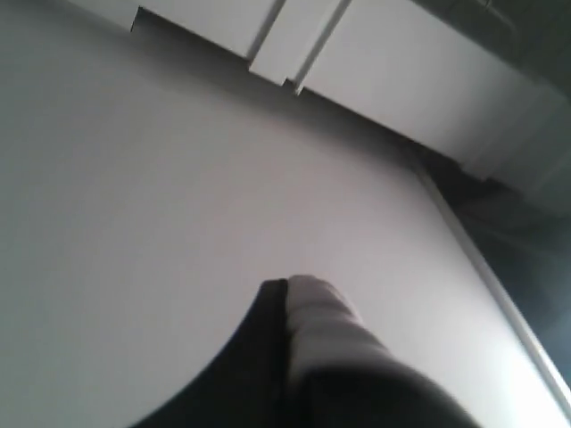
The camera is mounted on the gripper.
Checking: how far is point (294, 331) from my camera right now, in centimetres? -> 9.8
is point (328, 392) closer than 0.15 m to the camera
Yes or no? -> yes
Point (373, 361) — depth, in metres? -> 0.077
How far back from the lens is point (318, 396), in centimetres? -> 6.6
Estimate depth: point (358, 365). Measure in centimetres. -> 7.5
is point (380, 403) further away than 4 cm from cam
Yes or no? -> yes
